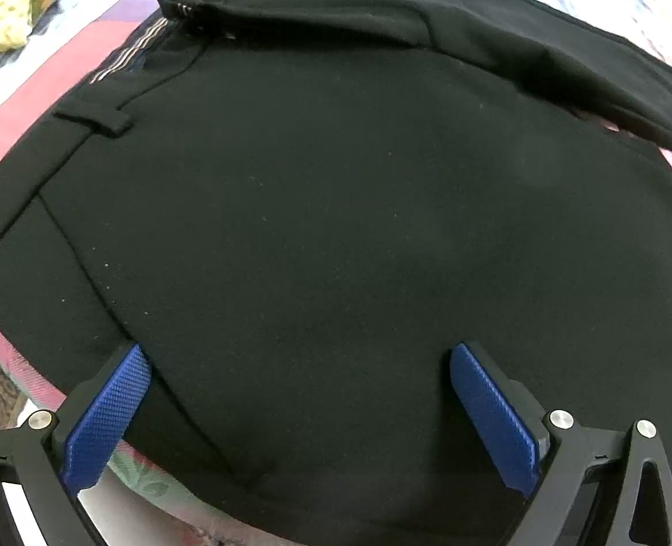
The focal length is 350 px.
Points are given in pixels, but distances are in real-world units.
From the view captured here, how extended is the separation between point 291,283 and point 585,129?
183 mm

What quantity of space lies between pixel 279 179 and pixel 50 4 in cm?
41.2

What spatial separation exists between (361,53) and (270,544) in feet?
0.690

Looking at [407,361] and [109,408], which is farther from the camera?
[407,361]

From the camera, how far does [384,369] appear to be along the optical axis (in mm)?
102

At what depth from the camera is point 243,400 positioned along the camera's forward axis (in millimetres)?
94

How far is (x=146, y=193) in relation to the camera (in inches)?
4.56

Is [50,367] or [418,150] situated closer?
[50,367]

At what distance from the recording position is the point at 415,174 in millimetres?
129

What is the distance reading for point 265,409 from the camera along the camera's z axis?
0.309 ft

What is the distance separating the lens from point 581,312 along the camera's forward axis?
112mm

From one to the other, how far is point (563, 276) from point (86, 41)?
33.3cm

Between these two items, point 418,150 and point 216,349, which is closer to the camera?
point 216,349

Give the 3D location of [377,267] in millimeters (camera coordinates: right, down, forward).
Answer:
(13, -2, 113)

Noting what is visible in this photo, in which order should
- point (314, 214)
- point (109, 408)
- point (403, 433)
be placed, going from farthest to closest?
point (314, 214) → point (403, 433) → point (109, 408)

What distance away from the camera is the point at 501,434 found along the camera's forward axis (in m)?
0.077

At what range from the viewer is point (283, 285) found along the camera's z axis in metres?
0.108

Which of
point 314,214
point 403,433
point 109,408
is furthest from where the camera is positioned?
point 314,214

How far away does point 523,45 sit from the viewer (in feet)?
0.483

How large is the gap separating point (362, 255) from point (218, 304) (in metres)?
0.048

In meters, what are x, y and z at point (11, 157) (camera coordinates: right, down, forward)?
(-0.158, -0.053, 0.111)

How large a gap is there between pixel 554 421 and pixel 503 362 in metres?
0.036

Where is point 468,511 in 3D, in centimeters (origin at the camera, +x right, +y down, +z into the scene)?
(4.3, 7.4, 8.6)
